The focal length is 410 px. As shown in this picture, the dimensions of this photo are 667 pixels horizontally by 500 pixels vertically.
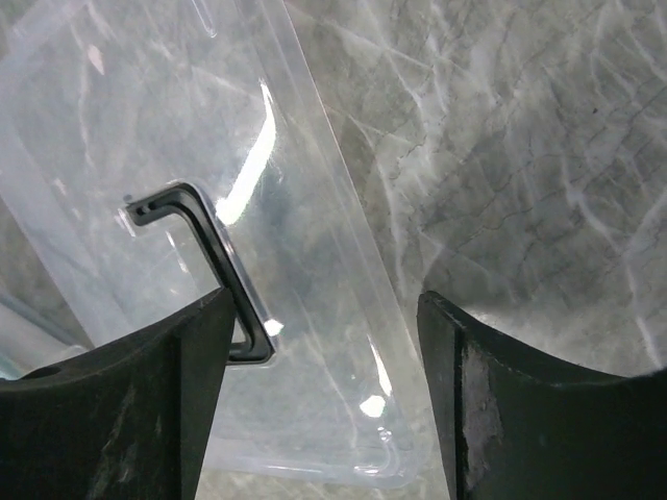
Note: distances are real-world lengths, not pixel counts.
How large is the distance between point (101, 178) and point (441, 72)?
0.165 metres

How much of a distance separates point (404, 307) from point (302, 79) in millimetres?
90

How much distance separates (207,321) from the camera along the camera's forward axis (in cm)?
12.0

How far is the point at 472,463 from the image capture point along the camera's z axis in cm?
8.7

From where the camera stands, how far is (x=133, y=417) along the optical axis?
0.078m

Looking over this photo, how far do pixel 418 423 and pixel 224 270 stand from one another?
0.110 m

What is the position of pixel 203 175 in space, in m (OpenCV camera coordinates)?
(-0.057, -0.030, 0.169)

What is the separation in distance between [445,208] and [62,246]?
220 millimetres

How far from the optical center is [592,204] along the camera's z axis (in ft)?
0.382

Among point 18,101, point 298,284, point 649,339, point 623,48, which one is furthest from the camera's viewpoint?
point 18,101

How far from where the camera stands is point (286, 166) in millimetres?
152

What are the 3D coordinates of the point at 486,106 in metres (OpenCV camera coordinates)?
(0.042, -0.040, 0.117)

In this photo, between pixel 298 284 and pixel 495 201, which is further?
pixel 298 284

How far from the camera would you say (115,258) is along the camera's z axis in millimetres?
218

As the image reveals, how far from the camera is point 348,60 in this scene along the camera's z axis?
0.416 ft

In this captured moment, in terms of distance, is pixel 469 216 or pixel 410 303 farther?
pixel 410 303

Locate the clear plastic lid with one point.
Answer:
[156,125]

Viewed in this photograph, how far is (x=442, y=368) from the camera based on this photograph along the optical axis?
111mm
